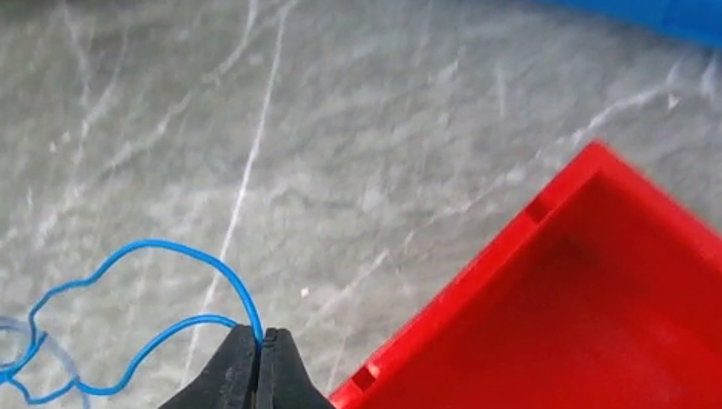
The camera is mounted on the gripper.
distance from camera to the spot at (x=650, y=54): 0.350 m
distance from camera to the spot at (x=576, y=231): 0.303 m
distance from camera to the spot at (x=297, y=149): 0.360 m
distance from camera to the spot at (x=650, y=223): 0.253 m
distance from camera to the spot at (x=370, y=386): 0.241 m
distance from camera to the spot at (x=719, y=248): 0.241 m
